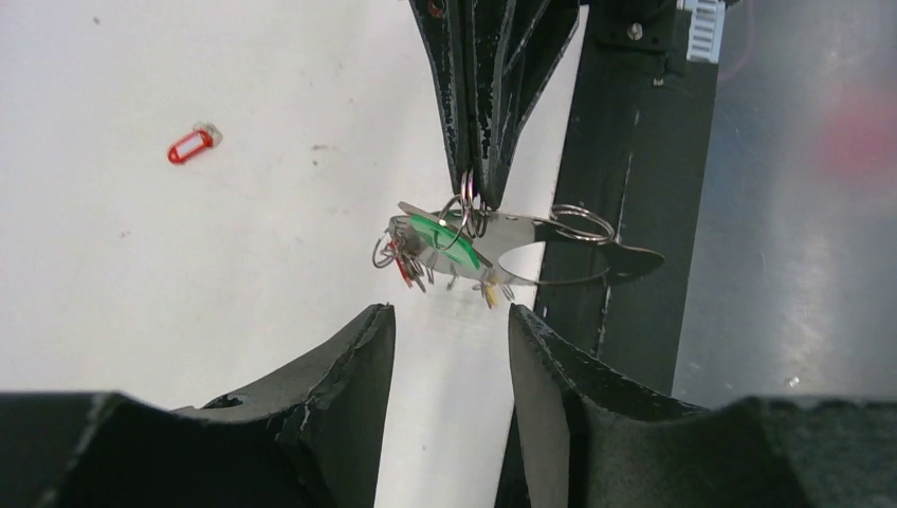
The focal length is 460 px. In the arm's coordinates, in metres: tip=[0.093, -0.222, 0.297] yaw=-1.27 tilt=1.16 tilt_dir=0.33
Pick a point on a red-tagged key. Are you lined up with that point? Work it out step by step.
Red-tagged key: at (203, 138)
Spot straight below the gripper: (474, 364)
Error right in the picture: about -0.268 m
Error up in the picture: about 0.219 m
Picture right, in the arm's axes = (cos(yaw), sin(yaw)) = (cos(-1.27), sin(-1.27)) = (0.296, -0.955)
Picture up, in the arm's axes = (-sin(yaw), cos(yaw)) = (0.955, 0.296)
Move = error right * picture right + error up * picture up = -0.268 * (0.296, -0.955) + 0.219 * (0.955, 0.296) = (0.130, 0.321) m
Target = tip + move = (0.093, -0.222) + (0.130, 0.321) = (0.223, 0.099) m
Distance to move = sqrt(0.130^2 + 0.321^2) = 0.346 m
Lined up (within 0.02 m)? 0.346 >= 0.02, so no
